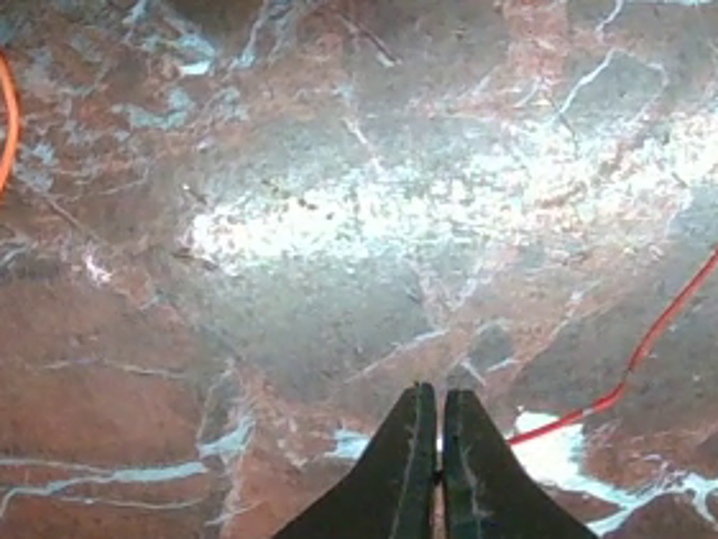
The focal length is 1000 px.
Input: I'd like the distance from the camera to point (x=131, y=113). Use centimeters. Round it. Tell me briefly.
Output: The z-distance from the camera to point (x=131, y=113) is 20 centimeters.
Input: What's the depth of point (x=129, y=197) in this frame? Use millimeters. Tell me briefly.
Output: In this image, the depth of point (x=129, y=197) is roughly 213 millimeters.
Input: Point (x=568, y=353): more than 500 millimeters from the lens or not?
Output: no
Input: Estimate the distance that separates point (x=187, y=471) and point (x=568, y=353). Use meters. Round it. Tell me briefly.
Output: Going straight from point (x=187, y=471) to point (x=568, y=353) covers 0.10 meters.
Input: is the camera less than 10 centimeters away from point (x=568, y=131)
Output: no
